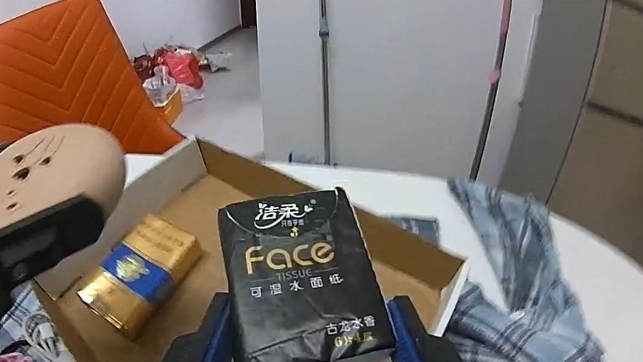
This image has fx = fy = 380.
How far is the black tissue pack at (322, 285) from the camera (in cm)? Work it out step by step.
True span ~ 4.5 cm
Edges: (230, 297), (375, 279)
Span in the image = sqrt((375 - 230)**2 + (297 - 279)**2) = 146 px
Distance from the camera = focal length * true span / span in the image = 380 * 4.5 / 146 = 11.7 cm
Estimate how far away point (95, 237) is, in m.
0.118
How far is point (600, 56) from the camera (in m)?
0.559
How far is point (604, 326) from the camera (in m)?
0.220
